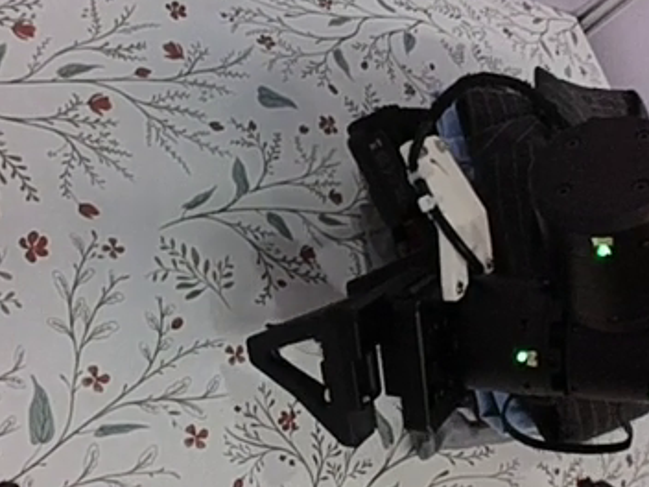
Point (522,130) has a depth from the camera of 35.8 cm.
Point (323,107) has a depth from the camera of 46.8 cm.
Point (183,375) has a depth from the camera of 33.7 cm.
